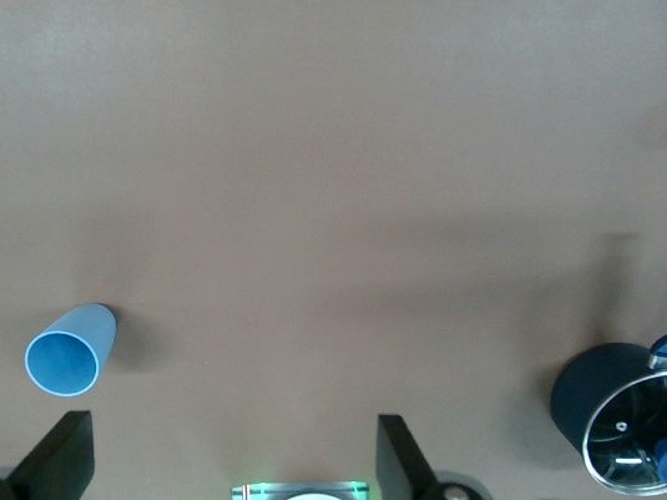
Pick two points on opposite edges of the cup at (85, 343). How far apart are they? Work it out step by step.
Actual span ≈ 10.9 cm
Opposite edges: (36, 385), (114, 319)
Span in pixels = sqrt((114 - 36)^2 + (385 - 319)^2) = 102 px
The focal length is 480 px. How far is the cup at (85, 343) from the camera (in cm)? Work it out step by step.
Distance = focal length * actual span / span in pixels = 480 * 10.9 / 102 = 51.3 cm
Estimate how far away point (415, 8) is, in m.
0.503
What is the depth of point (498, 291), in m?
0.596
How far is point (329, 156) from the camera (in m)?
0.547
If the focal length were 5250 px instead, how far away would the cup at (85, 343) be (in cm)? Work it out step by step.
Distance = focal length * actual span / span in pixels = 5250 * 10.9 / 102 = 561.0 cm
